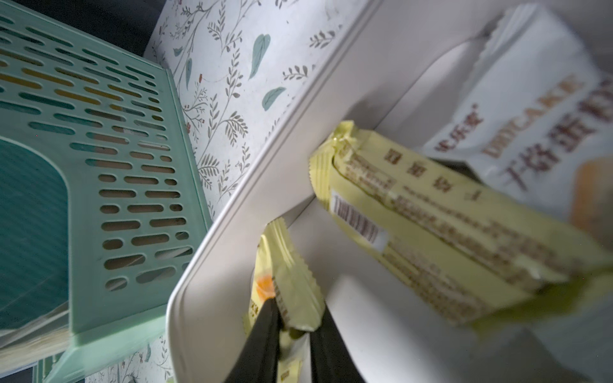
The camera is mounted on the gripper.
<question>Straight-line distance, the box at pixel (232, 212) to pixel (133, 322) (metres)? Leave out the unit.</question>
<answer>0.097</answer>
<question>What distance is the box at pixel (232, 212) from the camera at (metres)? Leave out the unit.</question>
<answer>0.097</answer>
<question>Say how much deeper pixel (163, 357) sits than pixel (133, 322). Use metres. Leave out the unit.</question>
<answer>0.116</answer>
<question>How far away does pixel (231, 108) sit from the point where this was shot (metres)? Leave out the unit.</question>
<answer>0.185</answer>
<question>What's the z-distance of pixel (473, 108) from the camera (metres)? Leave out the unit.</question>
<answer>0.064</answer>
